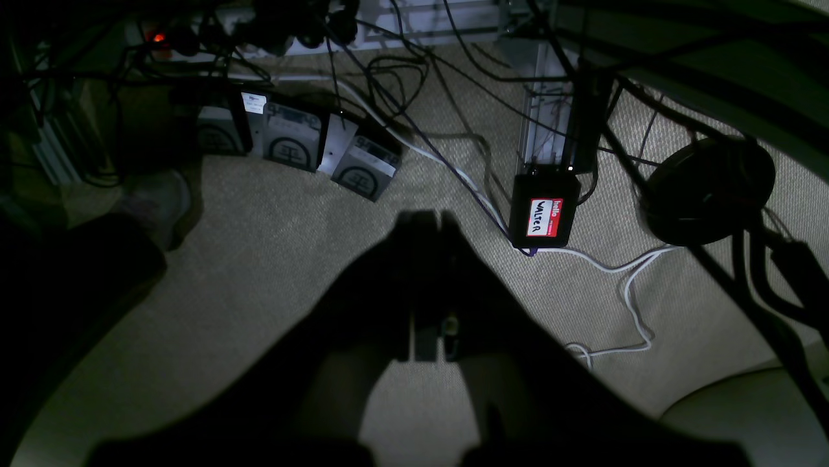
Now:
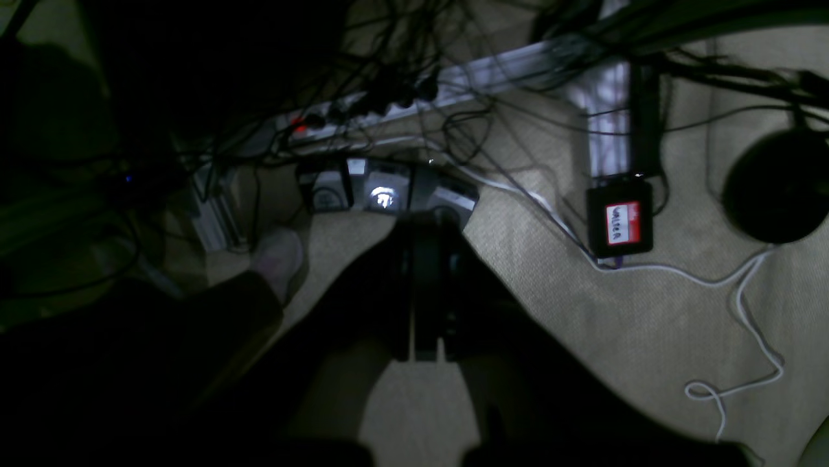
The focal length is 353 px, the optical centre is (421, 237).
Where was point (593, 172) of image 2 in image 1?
[526, 158]
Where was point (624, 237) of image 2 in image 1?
[543, 231]
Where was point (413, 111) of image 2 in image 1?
[323, 51]
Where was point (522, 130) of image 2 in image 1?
[460, 91]
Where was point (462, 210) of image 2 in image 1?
[381, 175]
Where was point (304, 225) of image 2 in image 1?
[188, 163]
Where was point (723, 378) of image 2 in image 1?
[597, 342]
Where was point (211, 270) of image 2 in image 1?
[68, 201]
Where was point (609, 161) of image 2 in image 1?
[545, 148]
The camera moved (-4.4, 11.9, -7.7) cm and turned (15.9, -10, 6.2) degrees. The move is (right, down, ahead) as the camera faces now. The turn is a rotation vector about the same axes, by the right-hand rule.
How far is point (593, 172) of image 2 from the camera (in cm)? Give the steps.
Same point in image 1: (526, 158)
Lens distortion: small
With the camera's turn undone = (526, 158) rotated by (-15.9, 10, -6.2) degrees = (589, 241)
Disparity in y = 241 - 172 = 69 px
Pixels from centre = 241 - 237 = 4 px
Depth = (focal length × move down - pixels from centre × move ahead) / disparity = (353 × 11.9 - 4 × (-7.7)) / 69 = (4200.7 - (-30.8)) / 69 = 4231.5 / 69 = 61.3 cm
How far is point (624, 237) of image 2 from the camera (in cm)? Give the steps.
Same point in image 1: (543, 231)
Lens distortion: small
With the camera's turn undone = (543, 231) rotated by (-15.9, 10, -6.2) degrees = (627, 316)
Disparity in y = 316 - 237 = 79 px
Pixels from centre = 316 - 237 = 79 px
Depth = (focal length × move down - pixels from centre × move ahead) / disparity = (353 × 11.9 - 79 × (-7.7)) / 79 = (4200.7 - (-608.3)) / 79 = 4809 / 79 = 60.9 cm
